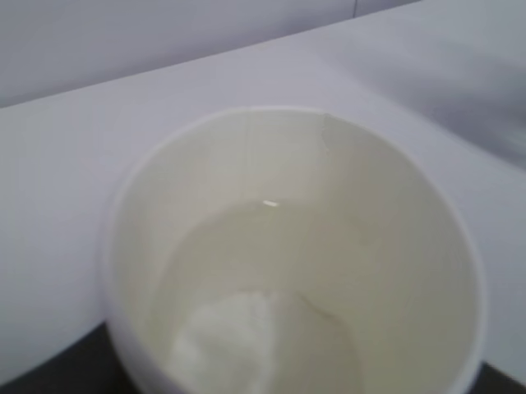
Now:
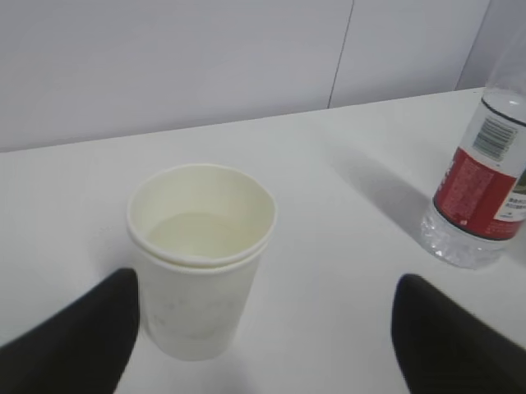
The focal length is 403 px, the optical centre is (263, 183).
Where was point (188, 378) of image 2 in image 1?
out of view
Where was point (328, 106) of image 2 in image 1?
[353, 14]
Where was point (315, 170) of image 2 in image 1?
[370, 101]
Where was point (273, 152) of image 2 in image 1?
[305, 83]
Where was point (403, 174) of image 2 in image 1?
[490, 89]
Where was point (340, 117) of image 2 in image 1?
[378, 26]
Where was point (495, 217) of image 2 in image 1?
out of view
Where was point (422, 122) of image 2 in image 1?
[482, 19]
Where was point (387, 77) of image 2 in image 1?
out of view
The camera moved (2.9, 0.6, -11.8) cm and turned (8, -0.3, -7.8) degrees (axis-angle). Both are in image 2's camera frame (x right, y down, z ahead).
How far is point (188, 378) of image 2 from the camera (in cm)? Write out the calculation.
Match in image 1: out of view, so can't triangulate
Estimated depth ≈ 20.9 cm
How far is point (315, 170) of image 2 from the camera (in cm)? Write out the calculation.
Match in image 1: (370, 101)
Lens distortion: small
Corrected for the turn = (370, 101) rotated by (-8, 0.3, 7.8) degrees = (377, 173)
Shift in x = 377 − 315 = 62 px
Pixels from centre = 377 − 263 = 114 px
Depth = (focal length × move right − pixels from centre × move ahead) ÷ shift = (403 × 2.9 − 114 × (-11.8)) ÷ 62 = (1168.7 − (-1345.2)) ÷ 62 = 2513.9 ÷ 62 = 40.5 cm
